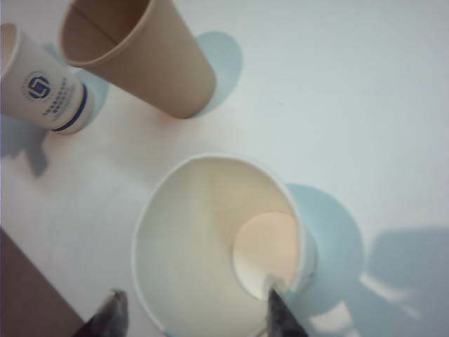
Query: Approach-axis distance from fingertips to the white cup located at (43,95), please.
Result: Around 0.187 meters forward.
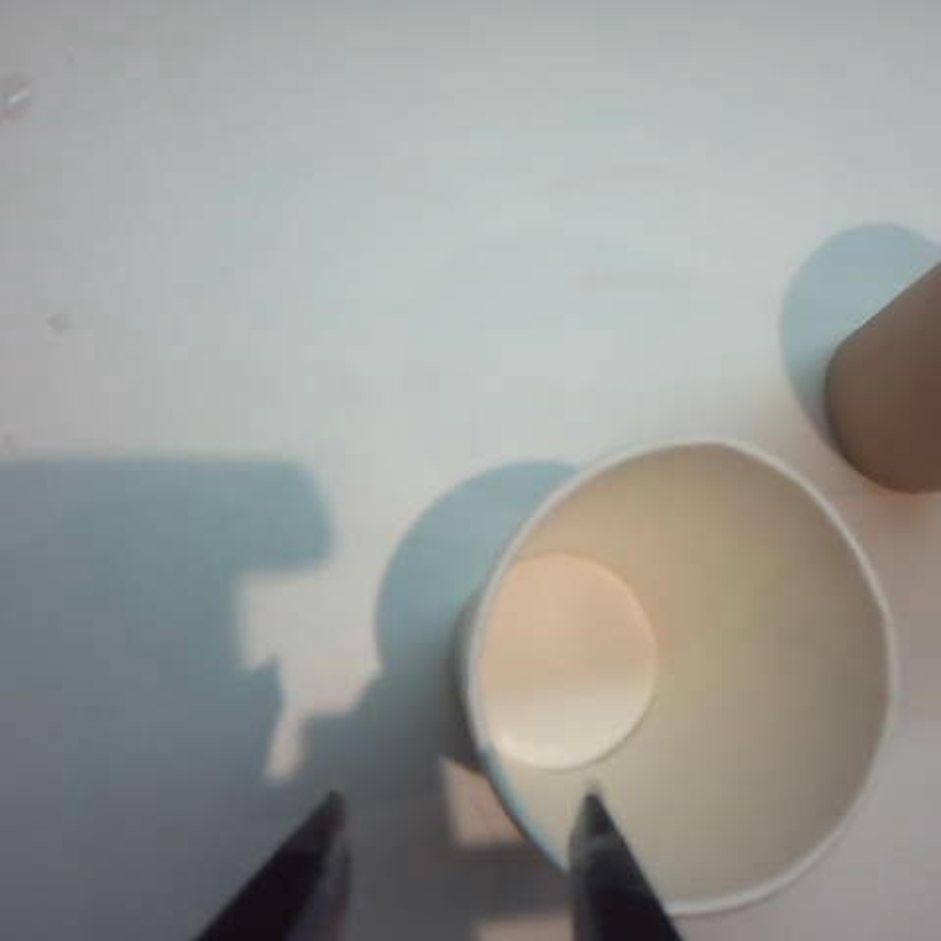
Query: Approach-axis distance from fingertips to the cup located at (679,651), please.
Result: Around 0.108 meters forward.
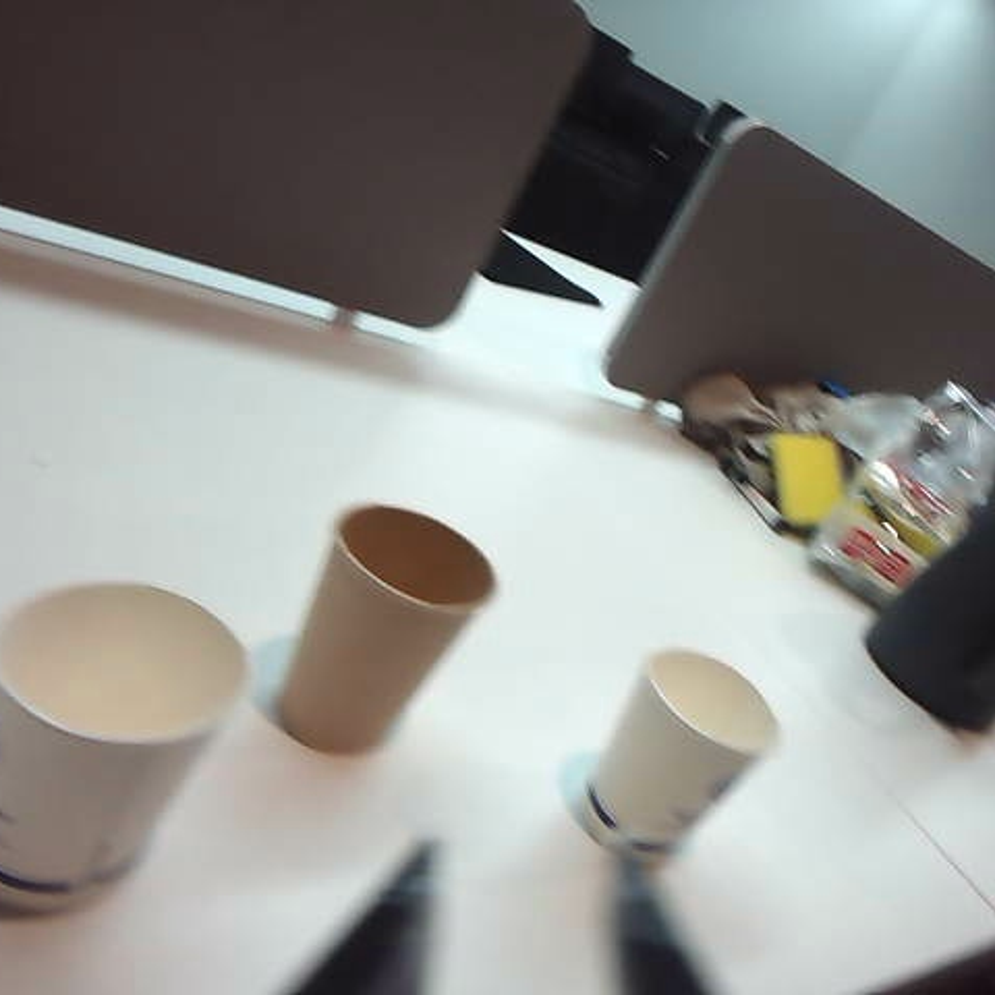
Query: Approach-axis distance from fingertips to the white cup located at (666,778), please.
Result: Around 0.242 meters forward.
